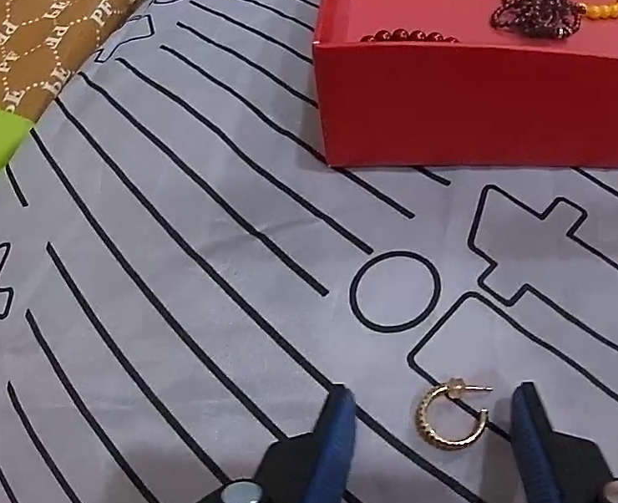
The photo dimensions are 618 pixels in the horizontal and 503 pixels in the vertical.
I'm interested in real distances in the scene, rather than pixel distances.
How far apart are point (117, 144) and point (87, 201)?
29 millimetres

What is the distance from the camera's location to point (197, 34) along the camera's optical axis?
9.41 inches

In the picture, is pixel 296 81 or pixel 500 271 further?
pixel 296 81

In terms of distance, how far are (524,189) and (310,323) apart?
84 millimetres

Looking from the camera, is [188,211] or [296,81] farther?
[296,81]

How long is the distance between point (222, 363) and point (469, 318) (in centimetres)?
7.0

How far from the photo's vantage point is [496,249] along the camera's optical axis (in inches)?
5.82

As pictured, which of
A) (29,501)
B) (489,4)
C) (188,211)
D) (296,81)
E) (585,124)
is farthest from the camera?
(489,4)

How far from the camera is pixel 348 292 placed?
0.146 metres

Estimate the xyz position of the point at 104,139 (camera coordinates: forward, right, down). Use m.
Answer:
(0.199, -0.087, -0.045)

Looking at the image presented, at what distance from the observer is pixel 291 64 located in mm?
214

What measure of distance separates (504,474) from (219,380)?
0.078m

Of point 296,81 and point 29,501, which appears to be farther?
point 296,81

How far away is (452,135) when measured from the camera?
15.6 centimetres

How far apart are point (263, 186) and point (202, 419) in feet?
0.262

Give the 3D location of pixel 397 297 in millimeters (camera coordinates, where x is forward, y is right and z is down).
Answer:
(143, 25, 13)

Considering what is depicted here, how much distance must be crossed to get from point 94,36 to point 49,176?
0.396 feet

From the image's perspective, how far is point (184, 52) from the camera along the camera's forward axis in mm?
230

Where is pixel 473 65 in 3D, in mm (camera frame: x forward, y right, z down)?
(132, 44, -52)

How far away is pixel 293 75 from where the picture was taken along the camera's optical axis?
20.9 cm

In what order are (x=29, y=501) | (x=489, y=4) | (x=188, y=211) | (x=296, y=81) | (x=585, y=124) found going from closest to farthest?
(x=29, y=501), (x=585, y=124), (x=188, y=211), (x=296, y=81), (x=489, y=4)

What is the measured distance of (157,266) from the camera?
160 mm

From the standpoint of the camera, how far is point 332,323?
0.464ft
